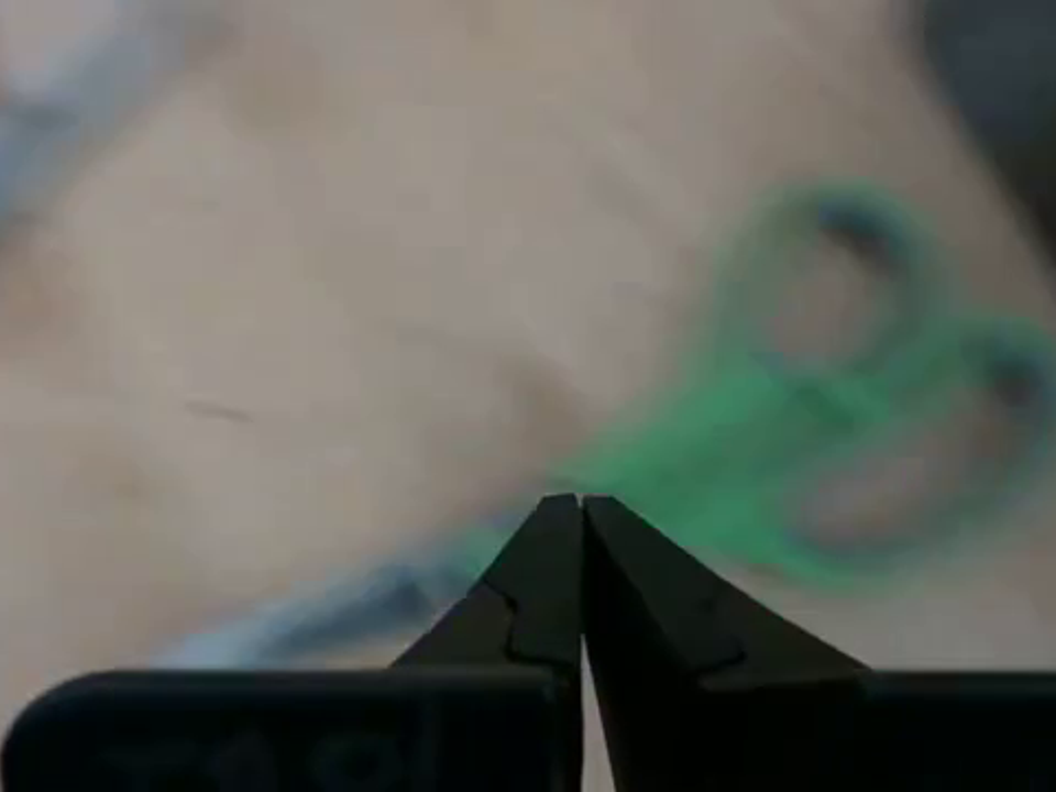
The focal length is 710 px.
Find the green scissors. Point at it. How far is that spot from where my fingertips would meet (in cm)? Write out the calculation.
Where the fingertips would meet: pixel (575, 518), depth ~ 10.9 cm
Green scissors: pixel (768, 419), depth ~ 14.2 cm
Ahead = object depth - fingertip depth = 14.2 - 10.9 = 3.3 cm
Right of the fingertips ~ 4.2 cm
Down from the fingertips ~ -1.4 cm
Distance = sqrt(ahead**2 + right**2 + down**2) = sqrt(3.3**2 + 4.2**2 + (-1.4)**2) = 5.5 cm
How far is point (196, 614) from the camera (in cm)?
13.1
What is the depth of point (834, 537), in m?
0.138
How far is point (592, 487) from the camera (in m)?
0.138
